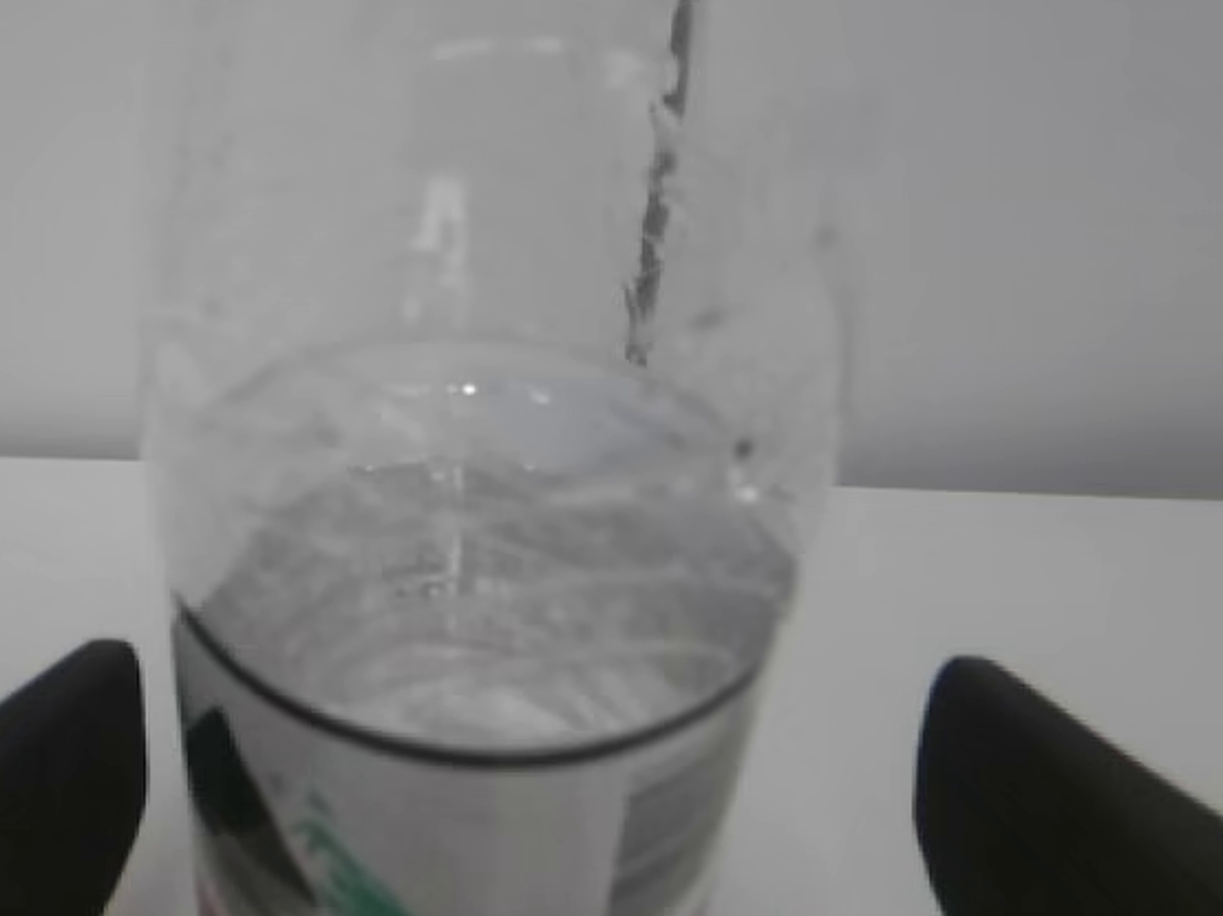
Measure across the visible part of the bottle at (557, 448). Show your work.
True span ~ 23.0 cm
Endpoints: (146, 448), (833, 448)
Span in pixels = 833 - 146 = 687 px
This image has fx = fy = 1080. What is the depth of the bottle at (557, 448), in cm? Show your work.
Distance from the camera = focal length * true span / span in pixels = 1080 * 23.0 / 687 = 36.2 cm
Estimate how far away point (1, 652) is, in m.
0.255
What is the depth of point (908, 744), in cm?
25.5
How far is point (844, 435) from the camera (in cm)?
37.6
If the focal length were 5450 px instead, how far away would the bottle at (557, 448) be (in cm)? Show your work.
Distance from the camera = focal length * true span / span in pixels = 5450 * 23.0 / 687 = 182.5 cm
